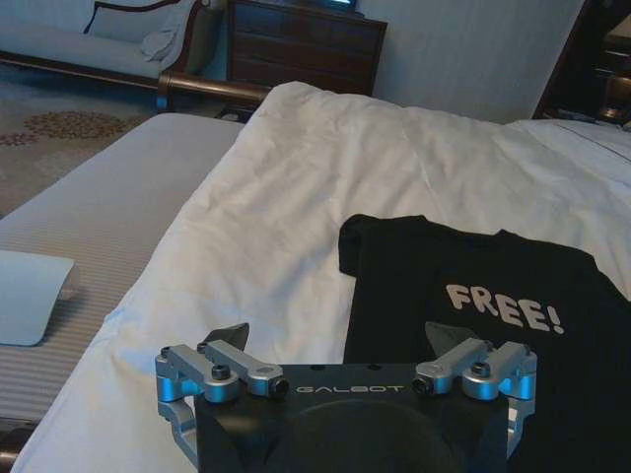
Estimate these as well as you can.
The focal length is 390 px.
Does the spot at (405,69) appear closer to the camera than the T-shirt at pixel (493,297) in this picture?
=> no
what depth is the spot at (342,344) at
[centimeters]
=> 46.3 centimeters
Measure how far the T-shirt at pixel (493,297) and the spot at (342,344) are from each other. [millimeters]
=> 263 millimeters
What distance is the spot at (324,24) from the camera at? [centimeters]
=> 280.2 centimeters
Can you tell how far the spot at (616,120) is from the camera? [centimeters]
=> 227.3 centimeters
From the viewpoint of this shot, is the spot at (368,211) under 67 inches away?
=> yes
